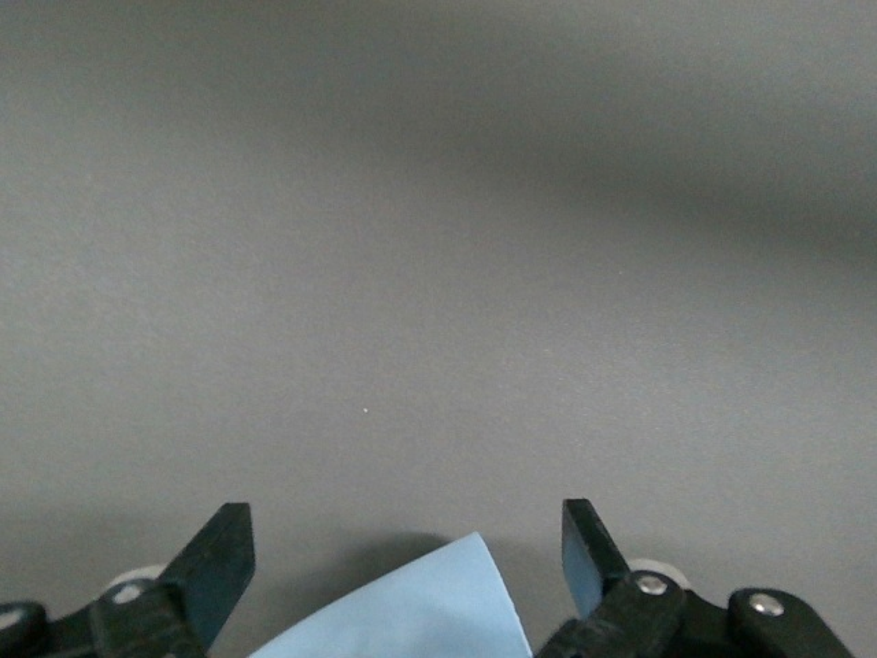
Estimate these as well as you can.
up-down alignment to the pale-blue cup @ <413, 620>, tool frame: Down by 33 millimeters.
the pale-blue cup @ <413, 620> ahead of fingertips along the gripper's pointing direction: 8 millimeters.
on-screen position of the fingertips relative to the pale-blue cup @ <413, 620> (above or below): Above.
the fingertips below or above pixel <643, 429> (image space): Below.
